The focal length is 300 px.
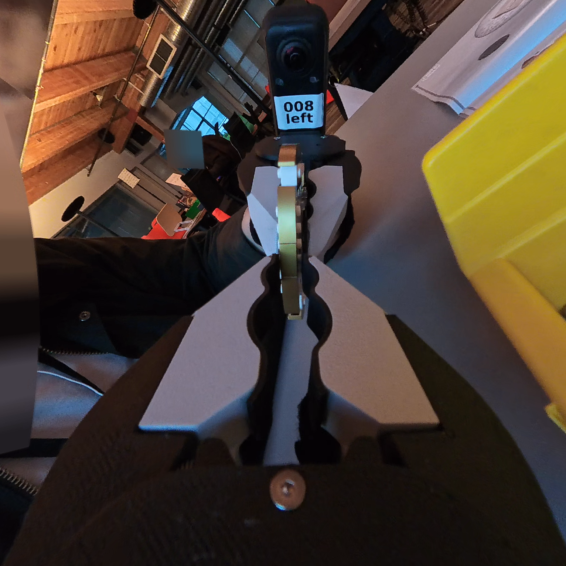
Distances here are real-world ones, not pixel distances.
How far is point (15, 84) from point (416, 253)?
3.856 metres

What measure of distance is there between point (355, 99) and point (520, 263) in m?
1.545

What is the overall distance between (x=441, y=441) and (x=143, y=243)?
0.468 m

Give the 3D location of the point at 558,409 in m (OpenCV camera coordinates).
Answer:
(0.078, 0.036, 0.081)

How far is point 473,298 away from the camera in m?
0.173

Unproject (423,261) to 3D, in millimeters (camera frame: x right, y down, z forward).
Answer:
(108, -17, 223)

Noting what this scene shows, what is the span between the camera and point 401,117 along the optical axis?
412 mm

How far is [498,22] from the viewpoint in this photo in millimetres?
341

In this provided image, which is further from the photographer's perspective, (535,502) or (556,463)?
(556,463)

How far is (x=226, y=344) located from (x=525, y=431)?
131 mm

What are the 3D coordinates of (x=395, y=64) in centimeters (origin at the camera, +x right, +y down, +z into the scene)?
(58.7, -112.7, 151.2)

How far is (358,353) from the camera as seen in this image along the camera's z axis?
8.1 centimetres

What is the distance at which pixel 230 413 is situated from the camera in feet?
0.221

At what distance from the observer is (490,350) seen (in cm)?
15.0

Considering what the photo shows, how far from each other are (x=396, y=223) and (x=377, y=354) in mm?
228

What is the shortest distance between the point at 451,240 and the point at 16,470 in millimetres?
398

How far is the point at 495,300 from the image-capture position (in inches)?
4.34

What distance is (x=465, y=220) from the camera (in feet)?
0.371

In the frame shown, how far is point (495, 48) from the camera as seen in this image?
0.301 metres

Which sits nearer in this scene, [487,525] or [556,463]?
[487,525]

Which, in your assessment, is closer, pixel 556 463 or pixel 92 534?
pixel 92 534
